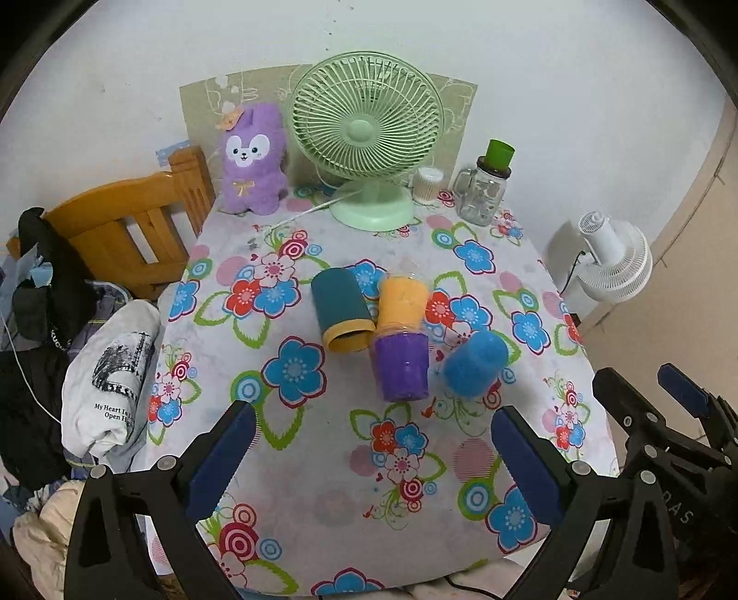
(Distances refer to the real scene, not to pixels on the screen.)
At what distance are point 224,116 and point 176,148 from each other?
0.136 meters

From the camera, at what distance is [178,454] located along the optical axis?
10.62 inches

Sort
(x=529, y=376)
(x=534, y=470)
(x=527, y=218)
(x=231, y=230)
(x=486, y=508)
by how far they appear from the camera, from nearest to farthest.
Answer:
1. (x=534, y=470)
2. (x=486, y=508)
3. (x=529, y=376)
4. (x=231, y=230)
5. (x=527, y=218)

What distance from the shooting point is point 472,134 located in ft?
1.658

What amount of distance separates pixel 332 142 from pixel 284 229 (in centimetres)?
20.9

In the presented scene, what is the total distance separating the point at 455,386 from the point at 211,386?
0.319 m

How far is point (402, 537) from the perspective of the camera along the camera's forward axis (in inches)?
9.99

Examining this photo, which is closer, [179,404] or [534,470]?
[534,470]

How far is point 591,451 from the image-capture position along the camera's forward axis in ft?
1.027

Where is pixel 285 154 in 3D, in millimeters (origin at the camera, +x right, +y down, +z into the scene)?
(-184, -358, 513)

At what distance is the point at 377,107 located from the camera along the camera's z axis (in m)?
0.282

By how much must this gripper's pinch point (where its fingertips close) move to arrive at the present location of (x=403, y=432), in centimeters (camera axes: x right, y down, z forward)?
(4.0, 10.0, 19.4)

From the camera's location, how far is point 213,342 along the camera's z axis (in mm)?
361

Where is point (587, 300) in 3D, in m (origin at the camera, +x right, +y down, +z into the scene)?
(1.103, -0.108, 1.135)

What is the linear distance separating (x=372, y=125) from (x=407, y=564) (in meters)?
0.535

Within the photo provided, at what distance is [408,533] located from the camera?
0.841 feet

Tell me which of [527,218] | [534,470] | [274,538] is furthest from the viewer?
[527,218]

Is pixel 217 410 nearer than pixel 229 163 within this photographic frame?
Yes

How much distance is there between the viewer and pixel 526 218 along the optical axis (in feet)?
2.377

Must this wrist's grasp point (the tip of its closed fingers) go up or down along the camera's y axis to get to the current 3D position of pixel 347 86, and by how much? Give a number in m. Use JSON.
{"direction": "up", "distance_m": 0.327}

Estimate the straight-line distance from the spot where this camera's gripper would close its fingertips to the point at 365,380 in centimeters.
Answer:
23.0

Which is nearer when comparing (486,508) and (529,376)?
(486,508)

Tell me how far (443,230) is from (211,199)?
20.43 inches

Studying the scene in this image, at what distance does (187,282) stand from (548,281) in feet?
2.247

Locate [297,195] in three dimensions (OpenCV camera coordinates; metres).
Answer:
(-0.160, -0.274, 0.560)

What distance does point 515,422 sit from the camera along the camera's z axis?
0.292 ft

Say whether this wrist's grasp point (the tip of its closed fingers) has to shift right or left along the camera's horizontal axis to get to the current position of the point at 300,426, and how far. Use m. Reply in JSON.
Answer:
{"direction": "left", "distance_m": 0.084}
